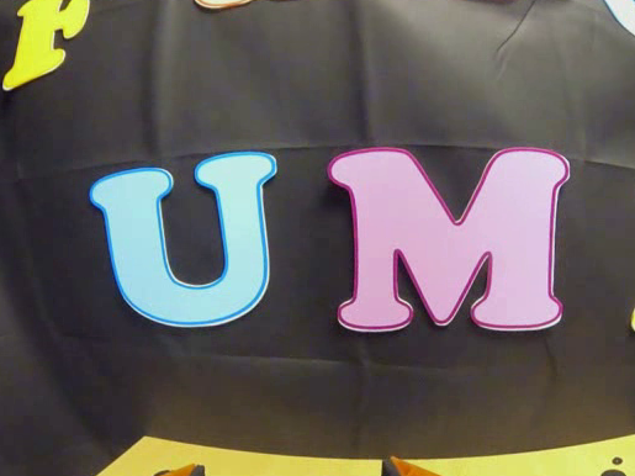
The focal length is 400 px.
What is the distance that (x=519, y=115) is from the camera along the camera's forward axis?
502 mm

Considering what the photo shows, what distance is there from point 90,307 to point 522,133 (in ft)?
2.646

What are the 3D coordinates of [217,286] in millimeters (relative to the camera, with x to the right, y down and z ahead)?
(-158, 85, 605)

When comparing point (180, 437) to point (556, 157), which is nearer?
point (556, 157)

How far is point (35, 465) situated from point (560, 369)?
3.656ft

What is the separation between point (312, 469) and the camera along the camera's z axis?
0.589m

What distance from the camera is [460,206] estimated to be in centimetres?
54.1

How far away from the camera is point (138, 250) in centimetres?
61.3

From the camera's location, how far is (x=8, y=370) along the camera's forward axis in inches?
24.28

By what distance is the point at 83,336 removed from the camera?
66.1 cm

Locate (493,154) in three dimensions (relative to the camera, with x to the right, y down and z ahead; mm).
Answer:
(251, -143, 516)

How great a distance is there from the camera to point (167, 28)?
1.817 ft

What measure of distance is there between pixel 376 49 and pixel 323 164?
21.9 cm

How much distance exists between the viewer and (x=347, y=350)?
59.9 centimetres

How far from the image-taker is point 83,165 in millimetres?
606

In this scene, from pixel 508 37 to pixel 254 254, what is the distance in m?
0.564

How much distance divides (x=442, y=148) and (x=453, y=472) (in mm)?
621

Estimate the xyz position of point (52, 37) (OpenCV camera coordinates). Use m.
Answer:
(-0.516, -0.504, 0.574)

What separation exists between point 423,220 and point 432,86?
226 mm
